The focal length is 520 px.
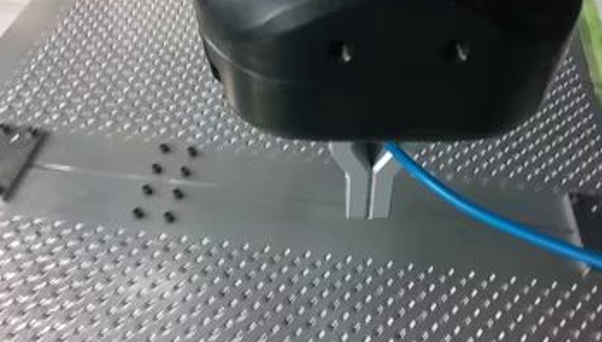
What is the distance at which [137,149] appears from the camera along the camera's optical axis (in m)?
0.583

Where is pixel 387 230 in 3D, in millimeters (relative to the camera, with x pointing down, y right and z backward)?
(61, 88, -527)

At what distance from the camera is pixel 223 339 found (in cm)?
44.5

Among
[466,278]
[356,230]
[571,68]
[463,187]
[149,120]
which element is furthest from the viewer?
[571,68]

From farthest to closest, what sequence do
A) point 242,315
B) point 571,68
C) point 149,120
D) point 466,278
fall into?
point 571,68, point 149,120, point 466,278, point 242,315

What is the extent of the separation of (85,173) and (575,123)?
580 millimetres

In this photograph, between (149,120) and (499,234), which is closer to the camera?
(499,234)

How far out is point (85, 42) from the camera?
0.701m

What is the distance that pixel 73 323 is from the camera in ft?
1.474

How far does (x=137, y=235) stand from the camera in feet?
1.678

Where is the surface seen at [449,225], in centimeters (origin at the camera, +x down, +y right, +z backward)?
(5.6, 15.4, -53.5)

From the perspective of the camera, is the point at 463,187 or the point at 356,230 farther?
the point at 463,187

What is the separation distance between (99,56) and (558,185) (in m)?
0.578

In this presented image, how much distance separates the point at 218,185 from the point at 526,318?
0.329 meters

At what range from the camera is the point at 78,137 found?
0.590 m

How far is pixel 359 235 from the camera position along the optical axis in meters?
0.521

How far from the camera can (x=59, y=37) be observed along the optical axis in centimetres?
70.5

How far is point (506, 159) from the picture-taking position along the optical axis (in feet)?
1.972

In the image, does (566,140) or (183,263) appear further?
(566,140)

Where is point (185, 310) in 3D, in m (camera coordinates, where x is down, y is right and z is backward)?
(0.121, -0.100, -0.461)

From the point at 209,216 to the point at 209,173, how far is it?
0.057 metres

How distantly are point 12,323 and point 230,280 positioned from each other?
0.179 meters

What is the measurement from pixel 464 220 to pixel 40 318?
40.5 centimetres
